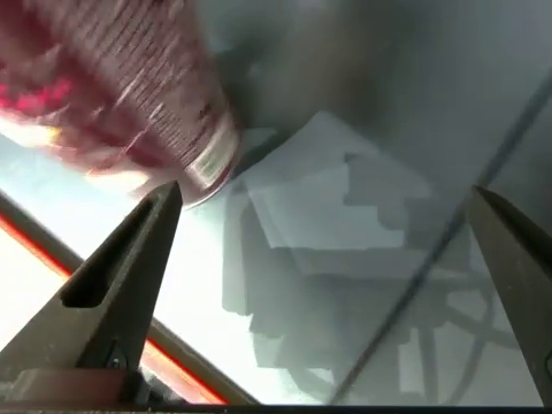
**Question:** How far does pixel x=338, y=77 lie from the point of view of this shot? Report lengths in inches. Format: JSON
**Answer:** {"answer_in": 8.0}

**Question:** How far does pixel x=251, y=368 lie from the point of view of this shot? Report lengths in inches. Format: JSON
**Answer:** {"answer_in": 6.9}

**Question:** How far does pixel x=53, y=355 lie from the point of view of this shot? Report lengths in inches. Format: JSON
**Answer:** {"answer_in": 2.7}

